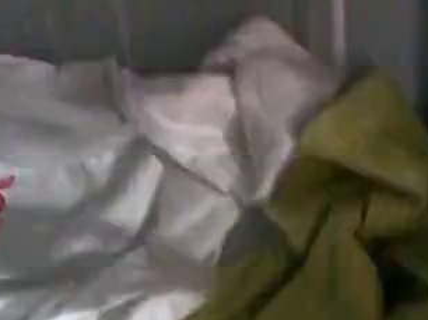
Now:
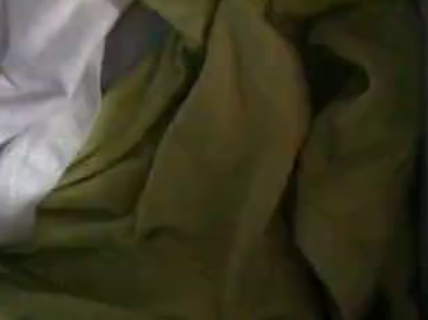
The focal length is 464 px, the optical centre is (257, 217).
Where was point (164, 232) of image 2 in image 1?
out of view
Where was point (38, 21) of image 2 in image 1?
[181, 214]
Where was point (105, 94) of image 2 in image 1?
[219, 270]
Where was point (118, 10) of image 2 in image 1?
[241, 213]
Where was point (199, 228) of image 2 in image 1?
out of view
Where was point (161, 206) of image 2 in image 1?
out of view
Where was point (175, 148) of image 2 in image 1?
out of view
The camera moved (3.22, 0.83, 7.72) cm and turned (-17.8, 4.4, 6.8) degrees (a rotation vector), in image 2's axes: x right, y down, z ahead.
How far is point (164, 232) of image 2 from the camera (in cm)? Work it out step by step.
Match in image 1: out of view, so can't triangulate
Depth ≈ 27.3 cm
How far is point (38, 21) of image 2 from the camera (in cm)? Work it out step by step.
Match in image 1: (181, 214)
Lens distortion: small
With the camera's turn undone = (181, 214) rotated by (17.8, -4.4, -6.8) degrees = (130, 76)
Disparity in x = 130 - 38 = 92 px
Pixels from centre = 130 - 257 = -127 px
Depth = (focal length × move right - pixels from centre × move ahead) / disparity = (464 × 3.22 - (-127) × 7.72) / 92 = (1494.08 - (-980.44)) / 92 = 2474.52 / 92 = 26.9 cm
